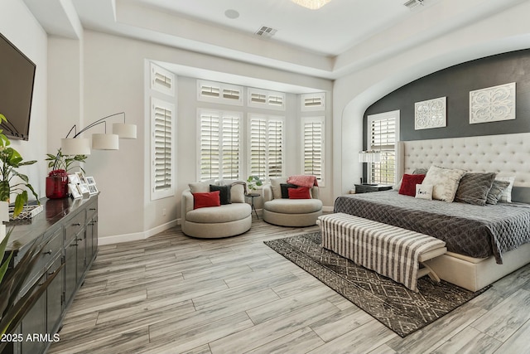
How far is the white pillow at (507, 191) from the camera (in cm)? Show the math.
Edges: (505, 177), (505, 202)
Physical size ~ 35.2 cm
Apparent size = 202 - 177 = 25 px
Focal length ~ 250 px
Depth = focal length * physical size / apparent size = 250 * 35.2 / 25 = 352.0 cm
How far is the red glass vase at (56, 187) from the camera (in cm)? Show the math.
Edges: (56, 176), (56, 199)
Physical size ~ 23.5 cm
Apparent size = 199 - 176 = 23 px
Depth = focal length * physical size / apparent size = 250 * 23.5 / 23 = 255.4 cm
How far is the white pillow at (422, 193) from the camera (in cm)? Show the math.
Edges: (415, 192), (432, 192)
Physical size ~ 26.0 cm
Apparent size = 432 - 415 = 17 px
Depth = focal length * physical size / apparent size = 250 * 26.0 / 17 = 382.4 cm
